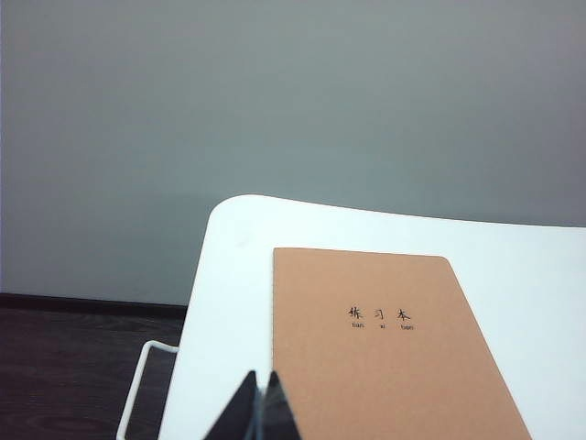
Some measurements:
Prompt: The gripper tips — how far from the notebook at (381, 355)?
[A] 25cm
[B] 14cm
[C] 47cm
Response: A

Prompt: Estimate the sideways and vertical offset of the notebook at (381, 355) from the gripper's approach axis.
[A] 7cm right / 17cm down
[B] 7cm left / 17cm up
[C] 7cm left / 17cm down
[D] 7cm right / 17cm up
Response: A

